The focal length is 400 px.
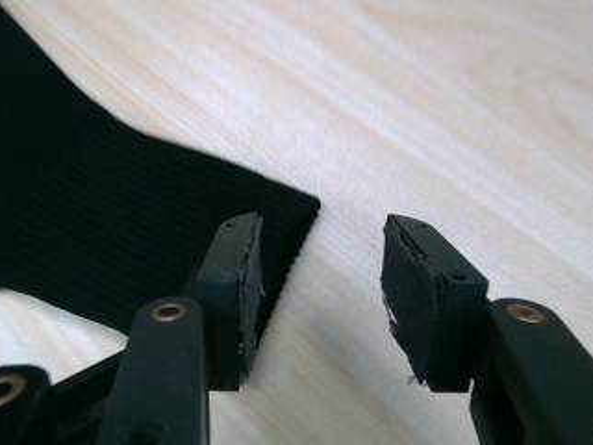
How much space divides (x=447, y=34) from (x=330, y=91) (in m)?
0.064

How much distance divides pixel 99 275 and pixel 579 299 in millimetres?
171

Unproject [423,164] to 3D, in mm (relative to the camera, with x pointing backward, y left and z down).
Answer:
(-163, -51, -23)

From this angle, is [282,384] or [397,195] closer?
[282,384]

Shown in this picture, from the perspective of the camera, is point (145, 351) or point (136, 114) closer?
point (145, 351)

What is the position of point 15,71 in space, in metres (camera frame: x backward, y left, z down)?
(-0.175, 0.125, -0.067)

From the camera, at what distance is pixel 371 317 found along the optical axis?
0.141 metres

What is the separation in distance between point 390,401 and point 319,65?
0.138 m

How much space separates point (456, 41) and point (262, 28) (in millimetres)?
90

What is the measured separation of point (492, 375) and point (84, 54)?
7.91 inches

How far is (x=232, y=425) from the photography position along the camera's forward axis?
0.128m

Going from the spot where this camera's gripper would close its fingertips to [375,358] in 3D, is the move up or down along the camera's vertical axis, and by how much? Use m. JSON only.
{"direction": "down", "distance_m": 0.039}

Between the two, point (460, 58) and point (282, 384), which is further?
point (460, 58)

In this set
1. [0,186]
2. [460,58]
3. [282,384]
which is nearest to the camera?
[282,384]

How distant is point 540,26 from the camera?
0.190 m

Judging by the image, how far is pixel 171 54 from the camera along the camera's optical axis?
0.182 metres

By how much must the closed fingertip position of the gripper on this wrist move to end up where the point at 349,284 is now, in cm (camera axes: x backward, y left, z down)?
(-3.2, -1.3, 1.6)

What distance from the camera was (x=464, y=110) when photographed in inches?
6.78

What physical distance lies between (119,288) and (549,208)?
0.163 metres

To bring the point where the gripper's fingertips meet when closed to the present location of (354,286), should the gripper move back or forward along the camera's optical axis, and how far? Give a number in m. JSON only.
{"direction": "forward", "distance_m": 0.032}

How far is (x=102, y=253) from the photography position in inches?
5.71

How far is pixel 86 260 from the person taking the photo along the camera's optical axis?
144 mm

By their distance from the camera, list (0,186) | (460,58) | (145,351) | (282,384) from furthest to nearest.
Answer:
1. (460,58)
2. (0,186)
3. (282,384)
4. (145,351)

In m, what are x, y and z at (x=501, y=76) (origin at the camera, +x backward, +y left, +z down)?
(-0.179, -0.090, -0.064)

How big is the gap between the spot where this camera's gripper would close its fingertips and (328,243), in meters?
0.038

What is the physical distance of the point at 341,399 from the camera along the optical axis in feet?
0.430

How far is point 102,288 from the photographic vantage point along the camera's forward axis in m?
0.141
